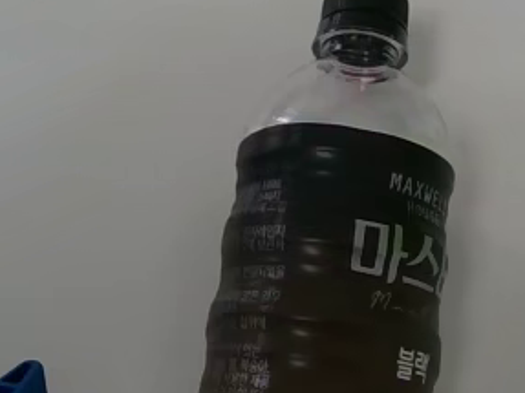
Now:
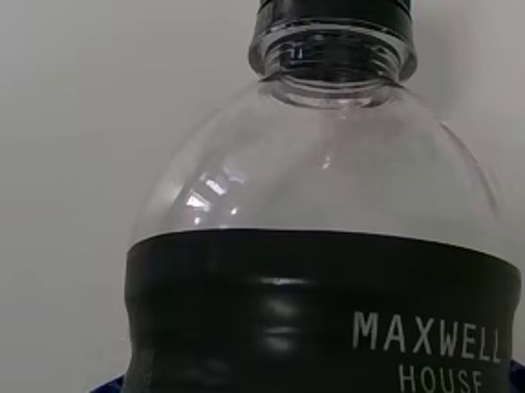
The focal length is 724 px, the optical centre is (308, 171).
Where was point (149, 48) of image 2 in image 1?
[182, 48]
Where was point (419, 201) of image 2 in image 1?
[347, 116]
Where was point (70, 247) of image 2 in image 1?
[137, 176]
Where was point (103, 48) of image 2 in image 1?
[151, 48]
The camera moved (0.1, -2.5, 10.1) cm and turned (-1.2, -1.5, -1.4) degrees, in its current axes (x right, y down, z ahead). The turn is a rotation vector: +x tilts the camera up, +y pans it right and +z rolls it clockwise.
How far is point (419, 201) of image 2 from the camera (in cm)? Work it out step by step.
Match in image 1: (347, 116)
Lens distortion: small
With the camera's turn undone = (347, 116) rotated by (1.2, 1.5, 1.4) degrees = (368, 102)
Parallax in y = 102 - 201 = -99 px
Pixels from centre = 102 - 171 = -69 px
Depth = (focal length * move down - pixels from centre * move ahead) / parallax = (724 * (-2.5) - (-69) * 10.1) / (-99) = (-1810 - (-696.9)) / (-99) = -1113.1 / (-99) = 11.2 cm
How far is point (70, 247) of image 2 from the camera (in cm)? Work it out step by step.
Match in image 1: (137, 176)
Lens distortion: small
With the camera's turn undone = (137, 176) rotated by (1.2, 1.5, 1.4) degrees = (157, 157)
Parallax in y = 157 - 247 = -90 px
Pixels from centre = 157 - 171 = -14 px
Depth = (focal length * move down - pixels from centre * move ahead) / parallax = (724 * (-2.5) - (-14) * 10.1) / (-90) = (-1810 - (-141.4)) / (-90) = -1668.6 / (-90) = 18.5 cm
